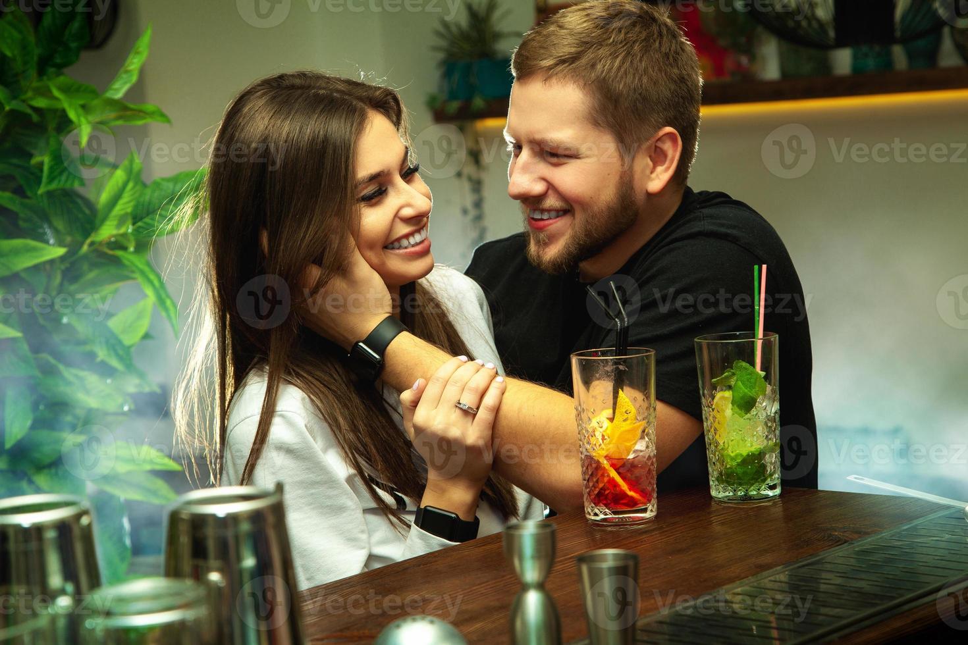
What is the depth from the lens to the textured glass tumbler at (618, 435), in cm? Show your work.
Opposite edges: (611, 347), (624, 523)
Real size across the view ≈ 20.2 cm
Size in pixels = √((624 − 611)² + (523 − 347)²) = 176 px
Focal length ≈ 980 px
Distance from the camera = focal length × real size / size in pixels = 980 × 20.2 / 176 = 112.5 cm
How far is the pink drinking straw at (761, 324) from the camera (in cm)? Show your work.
Opposite edges: (763, 264), (758, 371)
Real size across the view ≈ 13.7 cm
Size in pixels = √((763 − 758)² + (371 − 264)²) = 107 px
Distance from the camera = focal length × real size / size in pixels = 980 × 13.7 / 107 = 125.5 cm
